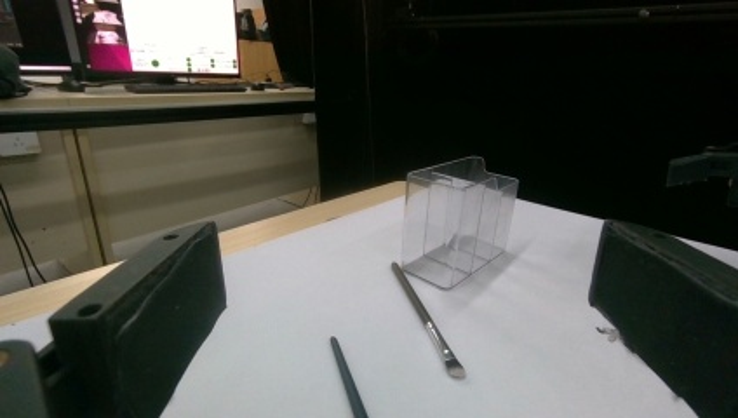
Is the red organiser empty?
The organiser looks empty, but it's clear rather than red.

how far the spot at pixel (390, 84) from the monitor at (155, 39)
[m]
About 1.00 m.

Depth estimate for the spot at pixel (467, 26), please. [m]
About 1.11 m.

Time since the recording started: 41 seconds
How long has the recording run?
41 seconds

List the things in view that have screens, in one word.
Monitors

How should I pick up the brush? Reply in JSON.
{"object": "brush", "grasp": "by the handle", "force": "gentle", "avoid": "bristles"}

